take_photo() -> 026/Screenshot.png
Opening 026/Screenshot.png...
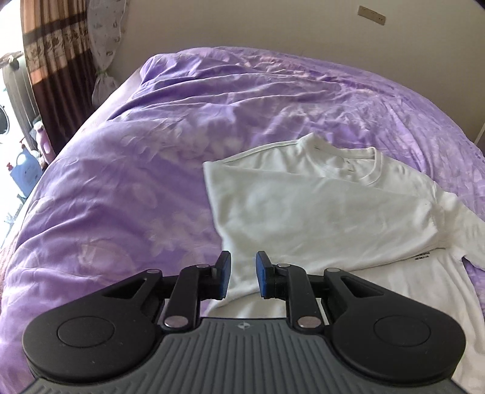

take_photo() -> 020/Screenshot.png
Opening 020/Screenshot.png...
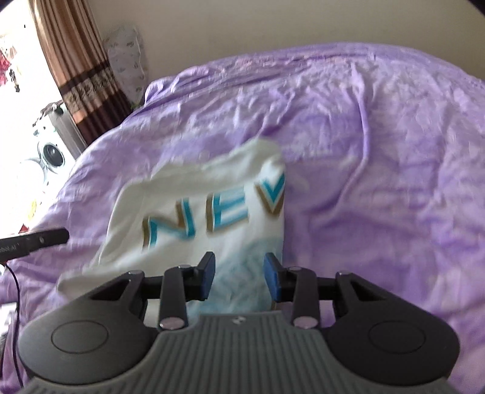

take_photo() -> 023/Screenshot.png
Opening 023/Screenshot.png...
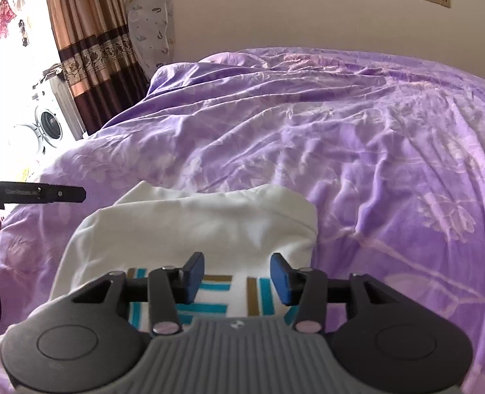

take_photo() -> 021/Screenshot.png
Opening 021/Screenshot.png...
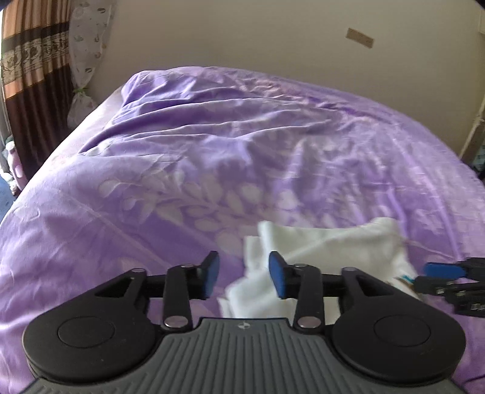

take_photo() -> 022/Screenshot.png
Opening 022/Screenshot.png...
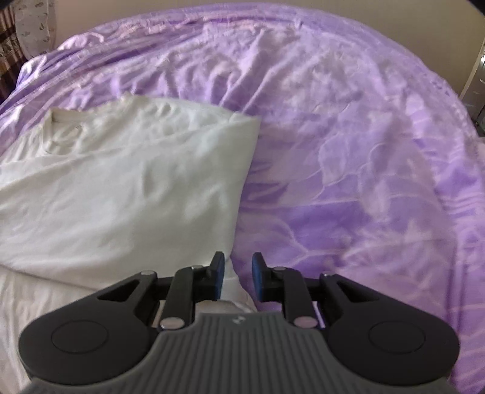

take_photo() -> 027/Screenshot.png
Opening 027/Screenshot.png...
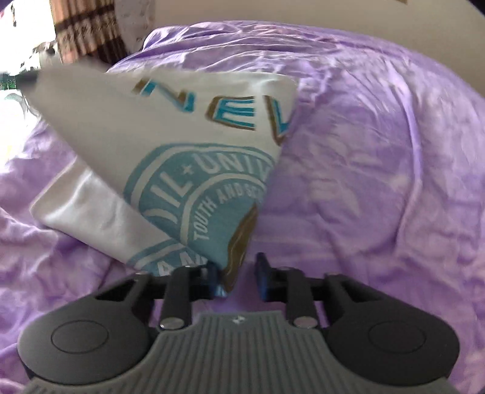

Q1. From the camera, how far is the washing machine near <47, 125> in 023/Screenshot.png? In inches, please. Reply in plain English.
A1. From where the picture was taken, the washing machine near <47, 125> in 023/Screenshot.png is about 61.5 inches away.

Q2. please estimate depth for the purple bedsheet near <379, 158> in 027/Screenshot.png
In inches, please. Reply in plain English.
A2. The camera sees the purple bedsheet near <379, 158> in 027/Screenshot.png at a depth of 9.6 inches.

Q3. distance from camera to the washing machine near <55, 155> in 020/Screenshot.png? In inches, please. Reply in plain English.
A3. Seen from the camera, the washing machine near <55, 155> in 020/Screenshot.png lies at a depth of 65.9 inches.

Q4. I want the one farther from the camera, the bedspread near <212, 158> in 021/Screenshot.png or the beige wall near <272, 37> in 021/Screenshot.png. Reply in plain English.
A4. Of the two, the bedspread near <212, 158> in 021/Screenshot.png and the beige wall near <272, 37> in 021/Screenshot.png, the farther is the beige wall.

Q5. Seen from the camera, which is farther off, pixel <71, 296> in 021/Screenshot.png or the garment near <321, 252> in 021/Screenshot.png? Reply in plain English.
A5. Of pixel <71, 296> in 021/Screenshot.png and the garment near <321, 252> in 021/Screenshot.png, the one sitting further away is the garment near <321, 252> in 021/Screenshot.png.

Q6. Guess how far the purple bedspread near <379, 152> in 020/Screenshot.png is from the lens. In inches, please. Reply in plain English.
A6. The camera sees the purple bedspread near <379, 152> in 020/Screenshot.png at a depth of 12.7 inches.

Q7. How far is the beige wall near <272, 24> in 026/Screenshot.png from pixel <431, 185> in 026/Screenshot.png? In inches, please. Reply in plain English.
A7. Measured in 3D, the distance from the beige wall near <272, 24> in 026/Screenshot.png to pixel <431, 185> in 026/Screenshot.png is 60.3 inches.

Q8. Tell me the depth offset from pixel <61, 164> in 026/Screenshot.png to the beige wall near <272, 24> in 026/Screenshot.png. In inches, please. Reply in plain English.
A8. The difference in camera distance, the beige wall near <272, 24> in 026/Screenshot.png minus pixel <61, 164> in 026/Screenshot.png, is 37.7 inches.

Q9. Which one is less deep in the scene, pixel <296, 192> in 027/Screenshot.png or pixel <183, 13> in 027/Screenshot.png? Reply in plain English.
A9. Looking at pixel <296, 192> in 027/Screenshot.png and pixel <183, 13> in 027/Screenshot.png, what sits nearer the lens is pixel <296, 192> in 027/Screenshot.png.

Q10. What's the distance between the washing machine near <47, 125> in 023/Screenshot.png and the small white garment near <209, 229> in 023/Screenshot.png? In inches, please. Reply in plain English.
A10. The 3D distance between the washing machine near <47, 125> in 023/Screenshot.png and the small white garment near <209, 229> in 023/Screenshot.png comes to 88.7 inches.

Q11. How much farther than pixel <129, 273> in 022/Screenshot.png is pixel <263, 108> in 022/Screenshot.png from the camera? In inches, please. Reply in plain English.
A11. Pixel <263, 108> in 022/Screenshot.png sits deeper in the scene than pixel <129, 273> in 022/Screenshot.png, by 3.8 inches.

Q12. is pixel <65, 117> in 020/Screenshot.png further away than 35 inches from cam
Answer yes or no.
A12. yes

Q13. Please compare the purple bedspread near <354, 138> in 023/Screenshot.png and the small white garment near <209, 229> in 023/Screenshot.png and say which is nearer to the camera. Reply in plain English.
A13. Out of the purple bedspread near <354, 138> in 023/Screenshot.png and the small white garment near <209, 229> in 023/Screenshot.png, closest to the camera is the small white garment.

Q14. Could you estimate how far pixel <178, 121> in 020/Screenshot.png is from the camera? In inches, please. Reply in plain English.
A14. The depth of pixel <178, 121> in 020/Screenshot.png is 22.3 inches.

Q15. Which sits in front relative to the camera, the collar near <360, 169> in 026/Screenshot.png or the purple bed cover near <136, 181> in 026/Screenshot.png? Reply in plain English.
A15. In the depth comparison of the collar near <360, 169> in 026/Screenshot.png and the purple bed cover near <136, 181> in 026/Screenshot.png, the closer one is the purple bed cover.

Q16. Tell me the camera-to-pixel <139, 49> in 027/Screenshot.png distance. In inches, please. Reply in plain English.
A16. In camera coordinates, pixel <139, 49> in 027/Screenshot.png has a depth of 57.1 inches.

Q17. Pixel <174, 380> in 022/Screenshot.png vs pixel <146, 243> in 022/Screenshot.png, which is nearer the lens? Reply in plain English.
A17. Checking pixel <174, 380> in 022/Screenshot.png against pixel <146, 243> in 022/Screenshot.png, the one with less depth is pixel <174, 380> in 022/Screenshot.png.

